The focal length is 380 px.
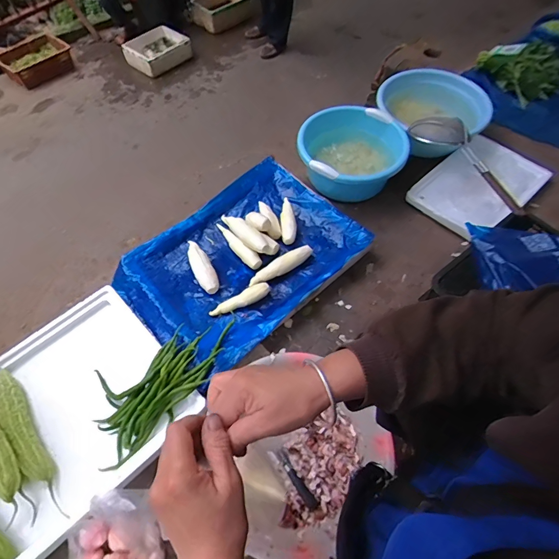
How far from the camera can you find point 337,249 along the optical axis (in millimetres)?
1118

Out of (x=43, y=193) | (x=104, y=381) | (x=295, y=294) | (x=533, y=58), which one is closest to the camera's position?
(x=104, y=381)

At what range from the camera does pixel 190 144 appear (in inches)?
91.09

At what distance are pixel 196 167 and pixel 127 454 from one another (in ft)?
5.822

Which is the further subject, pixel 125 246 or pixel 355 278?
pixel 125 246

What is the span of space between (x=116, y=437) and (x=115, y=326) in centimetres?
27.6

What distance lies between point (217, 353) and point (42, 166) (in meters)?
2.071

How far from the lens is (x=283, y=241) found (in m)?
1.134

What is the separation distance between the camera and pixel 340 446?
34.09 inches

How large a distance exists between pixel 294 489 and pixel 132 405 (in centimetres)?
41.0

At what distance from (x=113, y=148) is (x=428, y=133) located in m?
1.877

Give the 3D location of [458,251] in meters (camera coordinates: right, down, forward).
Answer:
(0.568, -0.090, 1.195)

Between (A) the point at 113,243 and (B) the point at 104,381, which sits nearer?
(B) the point at 104,381

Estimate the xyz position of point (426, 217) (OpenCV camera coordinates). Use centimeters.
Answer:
(49.3, -20.6, 125.8)

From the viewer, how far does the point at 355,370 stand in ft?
1.123

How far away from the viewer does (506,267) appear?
0.948 meters

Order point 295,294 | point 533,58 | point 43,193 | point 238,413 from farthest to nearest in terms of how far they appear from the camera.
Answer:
point 43,193, point 533,58, point 295,294, point 238,413

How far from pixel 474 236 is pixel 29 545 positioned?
1237 mm

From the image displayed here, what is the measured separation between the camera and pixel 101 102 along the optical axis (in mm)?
2482

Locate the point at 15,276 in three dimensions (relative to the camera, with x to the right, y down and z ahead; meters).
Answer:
(-1.336, -0.014, 1.900)

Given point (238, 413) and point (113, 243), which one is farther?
point (113, 243)

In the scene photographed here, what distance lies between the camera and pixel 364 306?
106.9cm

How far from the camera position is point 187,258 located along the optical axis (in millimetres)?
1095
